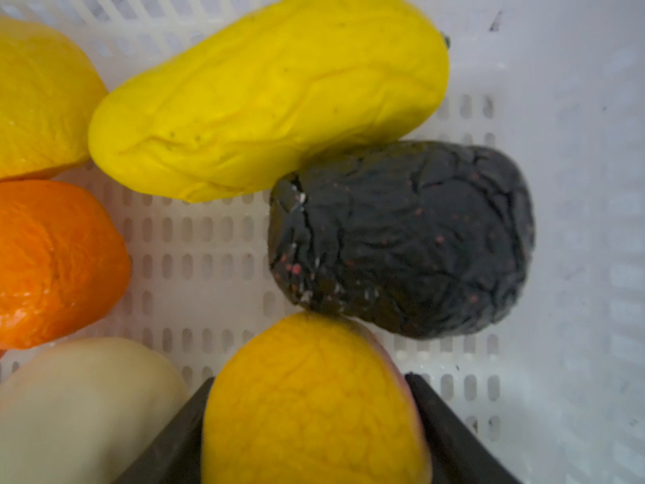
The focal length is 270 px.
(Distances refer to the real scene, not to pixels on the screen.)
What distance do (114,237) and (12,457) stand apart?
6.7cm

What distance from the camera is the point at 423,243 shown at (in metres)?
0.062

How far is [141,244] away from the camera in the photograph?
0.123 m

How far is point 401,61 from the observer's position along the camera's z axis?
7.6cm

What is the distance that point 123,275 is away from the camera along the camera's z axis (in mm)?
109

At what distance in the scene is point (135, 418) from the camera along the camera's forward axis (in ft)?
0.245

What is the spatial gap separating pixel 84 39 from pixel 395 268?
5.58 inches

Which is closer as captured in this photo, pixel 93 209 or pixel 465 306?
pixel 465 306

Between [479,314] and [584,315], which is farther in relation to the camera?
[584,315]

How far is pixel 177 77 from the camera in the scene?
77mm

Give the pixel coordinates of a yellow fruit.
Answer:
(306, 422)

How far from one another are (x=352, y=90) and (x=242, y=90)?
0.099 ft

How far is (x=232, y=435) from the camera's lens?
2.46 inches

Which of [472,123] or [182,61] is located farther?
[472,123]

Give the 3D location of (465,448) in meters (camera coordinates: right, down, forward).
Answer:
(0.032, 0.044, 0.065)

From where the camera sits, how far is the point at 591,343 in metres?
0.097

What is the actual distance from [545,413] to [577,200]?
0.261 feet

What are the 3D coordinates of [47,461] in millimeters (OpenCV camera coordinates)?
(-64, 48, 62)
